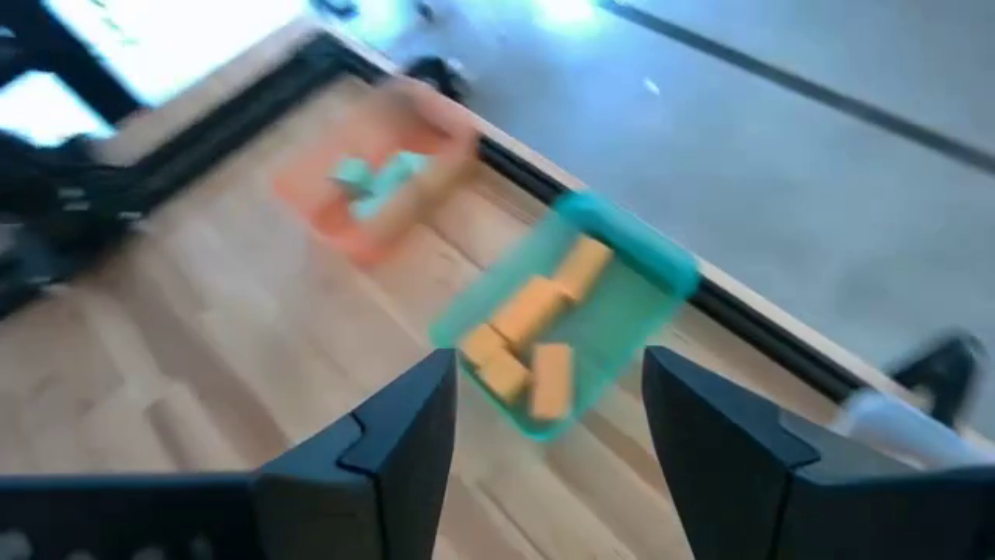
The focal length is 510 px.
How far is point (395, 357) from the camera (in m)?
0.46
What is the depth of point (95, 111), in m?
0.81
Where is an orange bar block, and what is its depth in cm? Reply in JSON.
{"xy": [537, 304], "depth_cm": 42.8}
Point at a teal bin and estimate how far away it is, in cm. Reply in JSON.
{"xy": [647, 282], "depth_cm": 45.1}
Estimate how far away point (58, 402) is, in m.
0.48
